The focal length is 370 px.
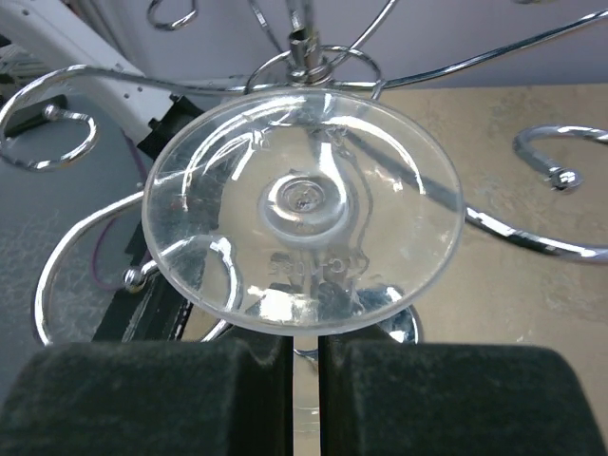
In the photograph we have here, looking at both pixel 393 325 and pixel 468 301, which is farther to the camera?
pixel 468 301

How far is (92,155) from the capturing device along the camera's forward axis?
0.68 meters

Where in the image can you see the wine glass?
(302, 209)

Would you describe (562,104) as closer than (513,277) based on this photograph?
No

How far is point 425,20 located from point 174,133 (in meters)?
0.42

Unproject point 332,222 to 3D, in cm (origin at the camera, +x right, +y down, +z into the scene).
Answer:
(0.5, -0.2, 8.1)

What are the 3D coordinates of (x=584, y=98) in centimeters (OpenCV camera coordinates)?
(41.3, -20.3, 55.5)

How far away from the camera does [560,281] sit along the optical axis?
0.41 m

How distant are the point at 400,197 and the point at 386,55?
0.63m

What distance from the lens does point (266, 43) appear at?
0.67m

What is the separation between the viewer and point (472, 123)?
565mm

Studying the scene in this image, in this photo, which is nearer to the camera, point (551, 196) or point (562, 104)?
point (551, 196)

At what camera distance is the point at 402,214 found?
0.258 feet

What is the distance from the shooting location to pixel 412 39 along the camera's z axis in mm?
601

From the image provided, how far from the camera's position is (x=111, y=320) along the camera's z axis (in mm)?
470

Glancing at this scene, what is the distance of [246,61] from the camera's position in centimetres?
70.9

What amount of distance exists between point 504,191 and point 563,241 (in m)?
0.11

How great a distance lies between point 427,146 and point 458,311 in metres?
0.37
